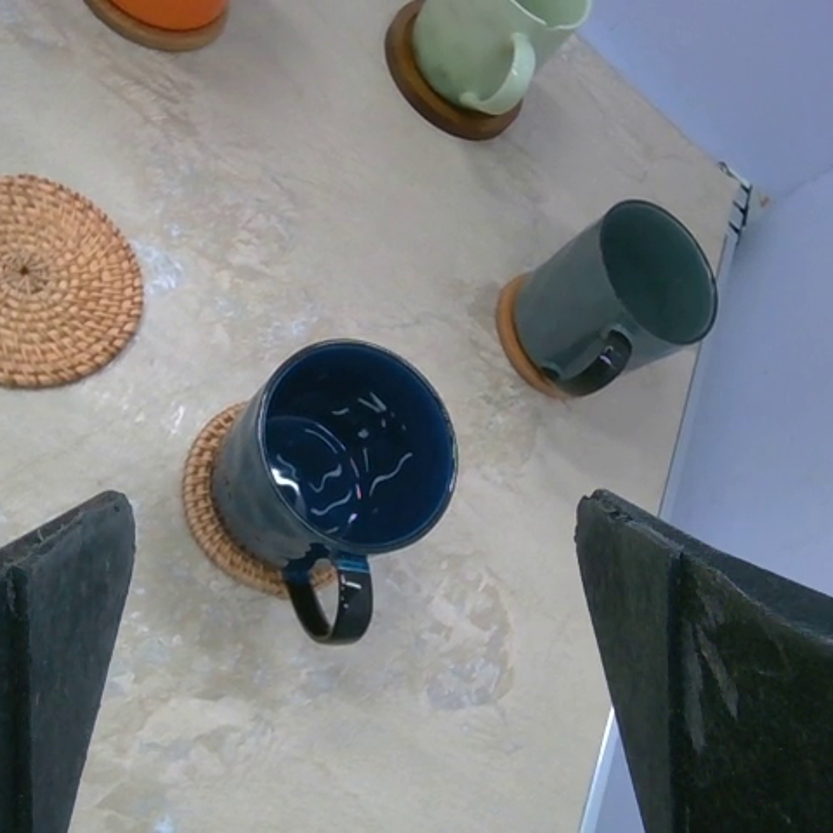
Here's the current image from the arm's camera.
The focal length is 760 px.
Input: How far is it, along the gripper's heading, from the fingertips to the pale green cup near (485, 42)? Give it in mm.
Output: roughly 388 mm
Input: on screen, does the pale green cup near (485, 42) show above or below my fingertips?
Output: above
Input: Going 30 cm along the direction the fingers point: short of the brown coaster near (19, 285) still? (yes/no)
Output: no
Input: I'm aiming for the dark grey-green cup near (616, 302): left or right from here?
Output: right
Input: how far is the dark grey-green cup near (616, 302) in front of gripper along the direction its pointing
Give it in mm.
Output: roughly 219 mm
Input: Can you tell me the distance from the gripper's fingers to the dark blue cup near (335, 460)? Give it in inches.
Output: roughly 9.1 in
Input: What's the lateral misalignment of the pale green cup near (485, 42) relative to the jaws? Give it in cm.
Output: 7.7 cm right
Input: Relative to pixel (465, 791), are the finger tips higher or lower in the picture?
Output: higher
